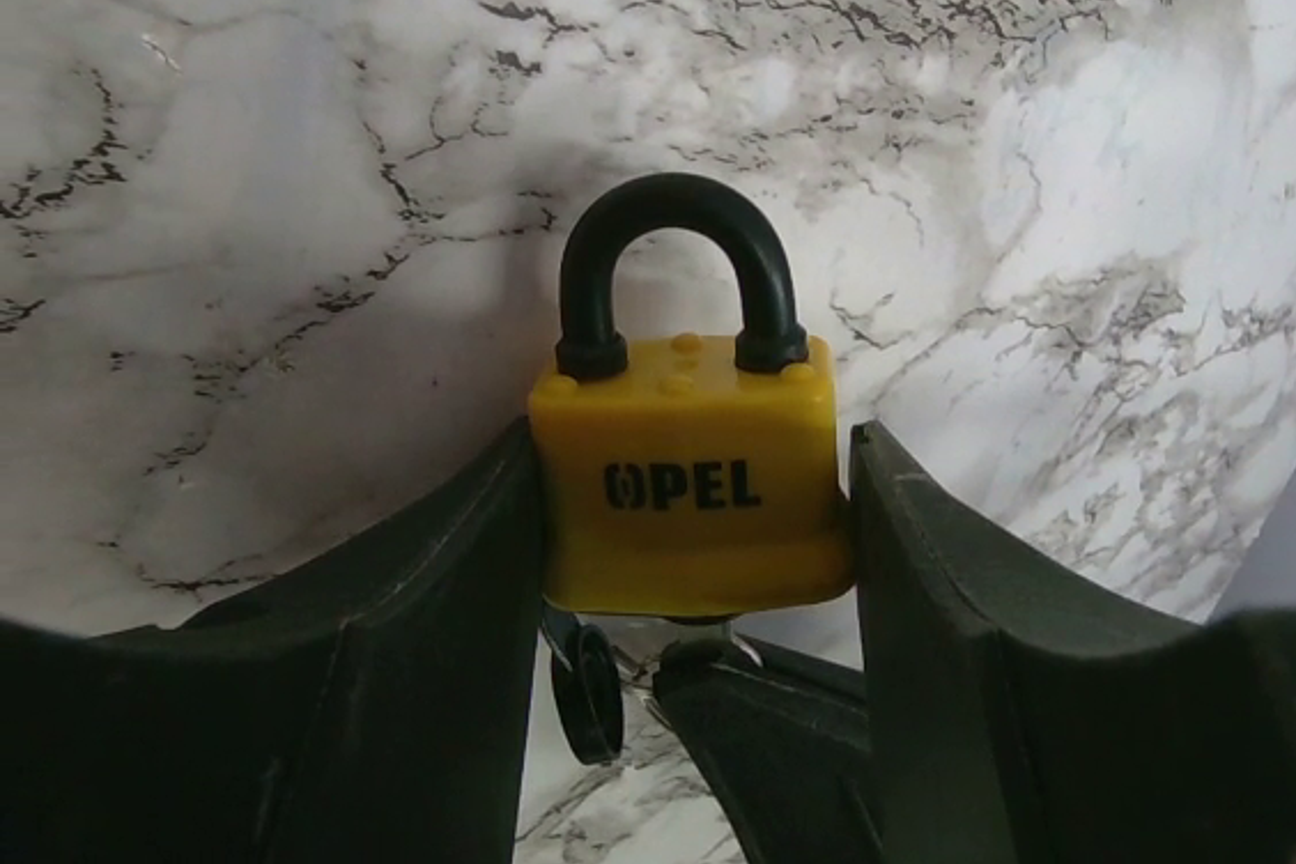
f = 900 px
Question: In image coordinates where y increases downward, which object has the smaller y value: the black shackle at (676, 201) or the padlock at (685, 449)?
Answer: The black shackle.

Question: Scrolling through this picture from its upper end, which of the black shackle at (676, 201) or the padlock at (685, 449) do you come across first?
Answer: The black shackle.

